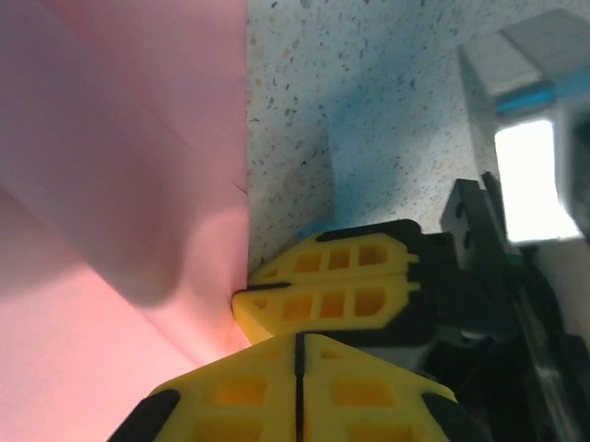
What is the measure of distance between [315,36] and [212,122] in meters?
0.043

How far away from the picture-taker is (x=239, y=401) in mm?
70

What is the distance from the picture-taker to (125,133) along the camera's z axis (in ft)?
0.279

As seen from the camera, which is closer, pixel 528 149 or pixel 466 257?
pixel 528 149

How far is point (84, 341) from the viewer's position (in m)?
0.101

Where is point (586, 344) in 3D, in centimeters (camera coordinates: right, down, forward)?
(7.5, 3.2, 9.1)

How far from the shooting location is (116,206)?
9.0 cm

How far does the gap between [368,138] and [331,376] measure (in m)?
0.108

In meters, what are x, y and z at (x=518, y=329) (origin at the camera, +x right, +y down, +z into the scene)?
(0.060, 0.029, 0.095)

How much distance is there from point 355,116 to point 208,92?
0.213 feet

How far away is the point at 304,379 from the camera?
66mm

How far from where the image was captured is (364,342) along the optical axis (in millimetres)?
98

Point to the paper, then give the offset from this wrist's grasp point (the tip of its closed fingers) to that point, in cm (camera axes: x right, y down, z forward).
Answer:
(120,184), offset (-4.5, -4.3, -0.4)

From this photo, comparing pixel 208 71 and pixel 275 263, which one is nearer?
pixel 208 71

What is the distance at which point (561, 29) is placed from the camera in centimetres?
7.4

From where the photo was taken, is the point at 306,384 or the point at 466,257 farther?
the point at 466,257

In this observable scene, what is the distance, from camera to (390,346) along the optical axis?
0.310 feet
